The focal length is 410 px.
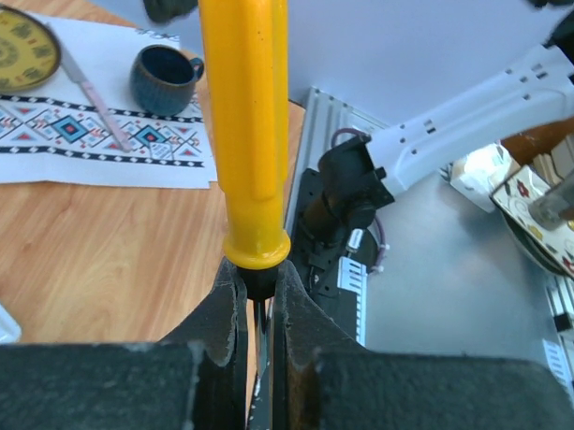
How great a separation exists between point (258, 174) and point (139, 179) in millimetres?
424

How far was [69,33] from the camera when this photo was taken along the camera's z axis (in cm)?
54.2

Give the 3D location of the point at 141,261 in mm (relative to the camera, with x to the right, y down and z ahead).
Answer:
(-157, 50, 428)

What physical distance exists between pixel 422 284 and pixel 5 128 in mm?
576

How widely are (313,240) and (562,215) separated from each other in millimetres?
521

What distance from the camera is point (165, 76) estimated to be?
1.786ft

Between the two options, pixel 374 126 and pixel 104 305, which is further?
pixel 374 126

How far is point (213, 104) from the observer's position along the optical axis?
0.276ft

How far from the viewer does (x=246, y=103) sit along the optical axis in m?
0.081

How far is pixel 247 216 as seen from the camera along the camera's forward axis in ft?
0.326

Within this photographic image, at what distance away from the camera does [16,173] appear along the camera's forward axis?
40.7 centimetres

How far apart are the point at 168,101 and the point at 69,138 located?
5.16 inches

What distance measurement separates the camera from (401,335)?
535 millimetres

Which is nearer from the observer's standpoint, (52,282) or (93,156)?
(52,282)

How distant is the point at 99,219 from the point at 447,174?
2.073 feet

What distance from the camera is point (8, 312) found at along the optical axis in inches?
13.62

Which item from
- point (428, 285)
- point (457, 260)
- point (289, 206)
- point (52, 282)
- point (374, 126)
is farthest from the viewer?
point (374, 126)

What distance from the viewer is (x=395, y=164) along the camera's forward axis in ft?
1.415

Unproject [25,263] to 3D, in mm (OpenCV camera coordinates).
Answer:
(-252, 46, 373)

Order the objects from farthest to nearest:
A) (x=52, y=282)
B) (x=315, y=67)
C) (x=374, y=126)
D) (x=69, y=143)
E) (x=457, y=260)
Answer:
(x=374, y=126)
(x=315, y=67)
(x=457, y=260)
(x=69, y=143)
(x=52, y=282)

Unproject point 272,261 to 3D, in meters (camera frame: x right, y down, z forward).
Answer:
(-0.004, 0.012, 0.109)

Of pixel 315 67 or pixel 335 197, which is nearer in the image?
pixel 335 197

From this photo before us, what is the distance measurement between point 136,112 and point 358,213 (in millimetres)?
320
